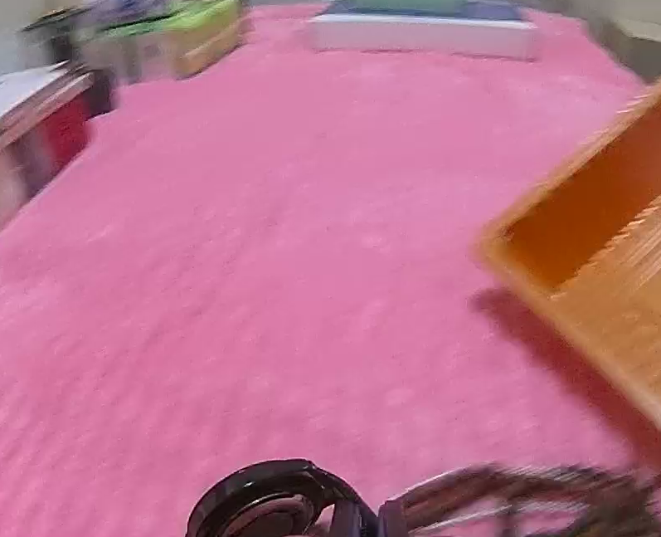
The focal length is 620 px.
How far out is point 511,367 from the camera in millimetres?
326

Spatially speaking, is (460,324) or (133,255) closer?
(460,324)

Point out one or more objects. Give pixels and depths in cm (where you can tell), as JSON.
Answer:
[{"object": "pink blanket", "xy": [190, 302], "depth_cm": 39.6}, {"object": "black wristwatch", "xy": [264, 514]}]

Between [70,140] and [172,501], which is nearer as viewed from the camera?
[172,501]

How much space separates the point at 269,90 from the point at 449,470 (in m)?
0.616

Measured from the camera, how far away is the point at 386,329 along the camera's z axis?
0.361m

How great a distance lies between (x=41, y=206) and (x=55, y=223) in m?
0.050

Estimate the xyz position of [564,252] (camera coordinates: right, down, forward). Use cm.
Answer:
(14.9, -1.3, 37.9)

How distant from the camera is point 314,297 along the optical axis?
39.2 cm

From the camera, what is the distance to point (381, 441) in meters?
0.288

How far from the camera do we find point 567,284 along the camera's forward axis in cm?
38.5

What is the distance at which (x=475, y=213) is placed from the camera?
47.4 cm

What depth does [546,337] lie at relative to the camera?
1.134 ft

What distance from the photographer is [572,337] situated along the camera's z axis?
29.8cm

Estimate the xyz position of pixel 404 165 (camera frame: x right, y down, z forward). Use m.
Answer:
(0.066, -0.095, 0.558)

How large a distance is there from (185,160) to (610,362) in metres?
0.451

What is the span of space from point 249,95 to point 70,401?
530 millimetres

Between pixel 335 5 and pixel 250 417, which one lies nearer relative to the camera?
pixel 250 417
